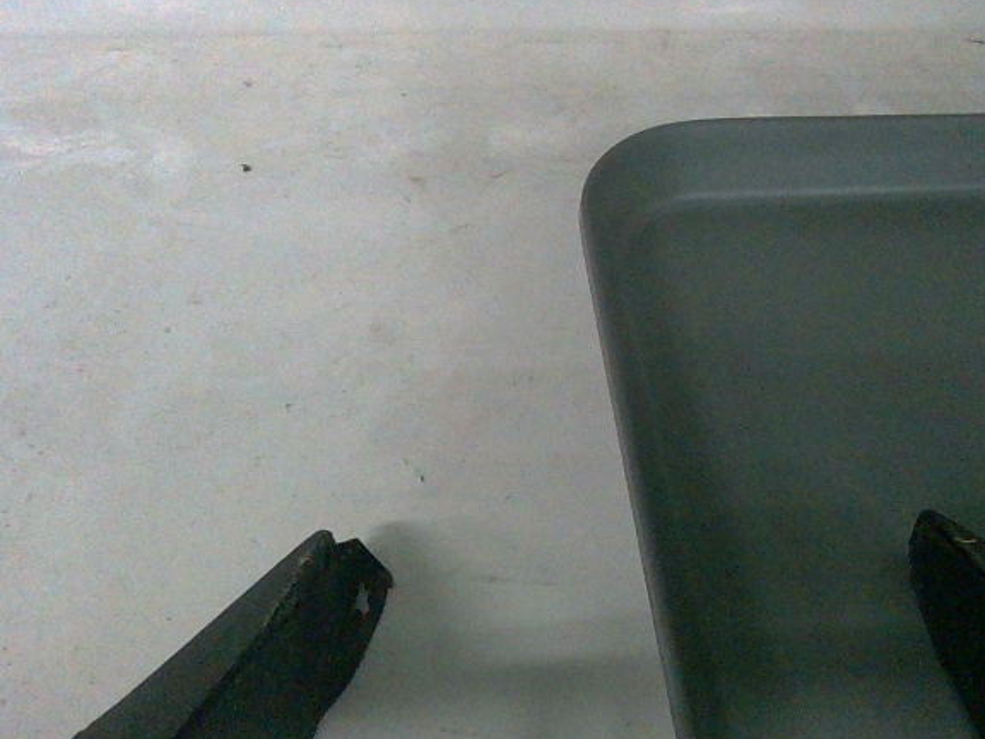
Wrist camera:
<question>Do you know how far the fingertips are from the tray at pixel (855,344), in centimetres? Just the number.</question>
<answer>6.8</answer>
